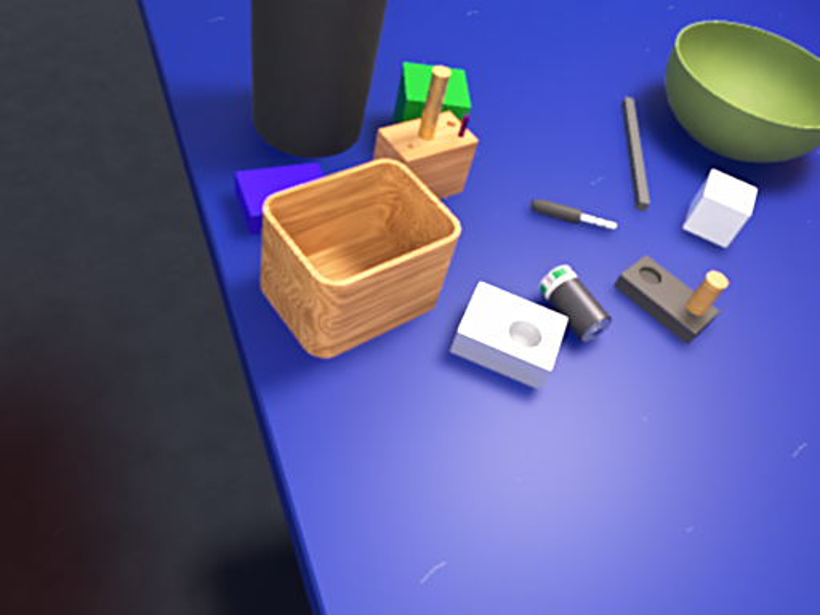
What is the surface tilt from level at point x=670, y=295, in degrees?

0

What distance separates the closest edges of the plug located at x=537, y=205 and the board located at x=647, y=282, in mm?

35

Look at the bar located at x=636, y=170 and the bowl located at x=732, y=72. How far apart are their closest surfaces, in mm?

30

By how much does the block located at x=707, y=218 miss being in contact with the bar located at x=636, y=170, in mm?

33

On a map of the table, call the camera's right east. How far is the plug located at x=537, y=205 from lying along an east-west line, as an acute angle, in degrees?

12

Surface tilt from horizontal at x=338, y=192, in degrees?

90

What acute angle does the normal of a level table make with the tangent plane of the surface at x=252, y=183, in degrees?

90

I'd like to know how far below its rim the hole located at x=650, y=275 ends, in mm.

5

